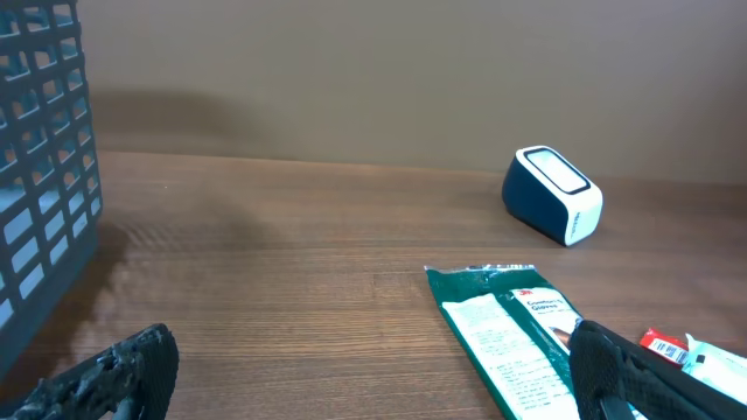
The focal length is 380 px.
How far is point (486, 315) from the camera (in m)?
0.334
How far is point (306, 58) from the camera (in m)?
0.540
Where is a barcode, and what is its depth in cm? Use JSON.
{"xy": [660, 345], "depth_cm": 33.3}
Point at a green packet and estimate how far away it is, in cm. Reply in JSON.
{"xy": [511, 319], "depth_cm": 32.9}
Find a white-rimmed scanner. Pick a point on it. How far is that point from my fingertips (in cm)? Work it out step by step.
Where the fingertips would meet: at (370, 344), depth: about 9.5 cm
White-rimmed scanner: at (551, 196), depth: about 46.5 cm
Forward = object depth - fingertip depth = 46.5 - 9.5 = 37.0 cm
Right of the fingertips: about 21.9 cm
Down from the fingertips: about -5.1 cm
Distance = sqrt(forward^2 + right^2 + down^2) = sqrt(37.0^2 + 21.9^2 + (-5.1)^2) = 43.3 cm
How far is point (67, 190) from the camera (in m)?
0.291
